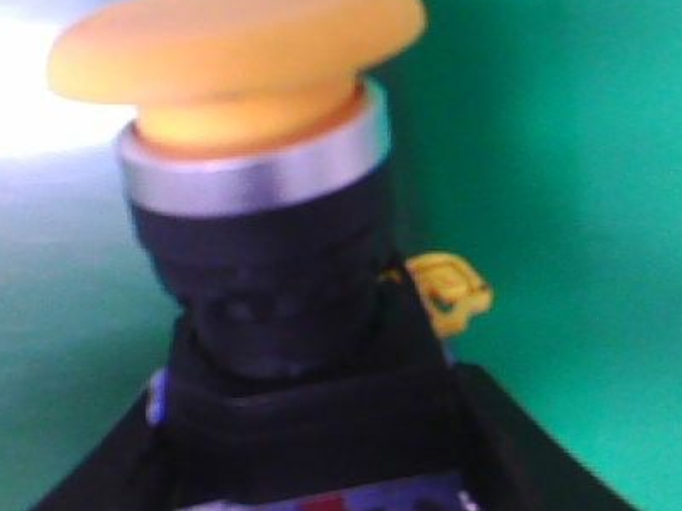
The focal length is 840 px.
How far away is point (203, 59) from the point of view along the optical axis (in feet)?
0.271

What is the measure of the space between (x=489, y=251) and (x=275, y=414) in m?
0.132

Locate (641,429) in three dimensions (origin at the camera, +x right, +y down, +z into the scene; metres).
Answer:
(0.081, 0.047, 0.233)

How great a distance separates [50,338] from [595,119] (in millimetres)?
139

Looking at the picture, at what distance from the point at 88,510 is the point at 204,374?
2.1 cm

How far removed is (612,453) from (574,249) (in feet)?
0.191

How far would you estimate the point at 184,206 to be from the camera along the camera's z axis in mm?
88

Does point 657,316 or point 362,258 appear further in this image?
point 657,316

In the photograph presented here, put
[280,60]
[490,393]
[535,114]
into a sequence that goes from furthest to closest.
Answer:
[535,114] → [490,393] → [280,60]

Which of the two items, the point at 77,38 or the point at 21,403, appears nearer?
the point at 77,38

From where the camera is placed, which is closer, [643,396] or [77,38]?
[77,38]

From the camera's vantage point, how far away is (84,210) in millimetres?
155

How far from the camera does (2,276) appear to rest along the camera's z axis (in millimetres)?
156

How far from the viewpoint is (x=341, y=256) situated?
93 millimetres

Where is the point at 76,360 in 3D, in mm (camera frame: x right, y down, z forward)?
(-50, 20, 160)

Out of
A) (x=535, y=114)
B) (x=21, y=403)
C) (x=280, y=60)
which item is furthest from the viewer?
(x=535, y=114)

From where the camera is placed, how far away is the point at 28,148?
152mm

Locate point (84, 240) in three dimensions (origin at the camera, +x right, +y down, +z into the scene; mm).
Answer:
(-48, -3, 156)

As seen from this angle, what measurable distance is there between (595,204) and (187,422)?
14.8 cm

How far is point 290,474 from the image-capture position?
0.318 ft

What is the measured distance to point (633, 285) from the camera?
0.224 meters

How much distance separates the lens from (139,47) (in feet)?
0.273

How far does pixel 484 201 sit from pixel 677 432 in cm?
8.5
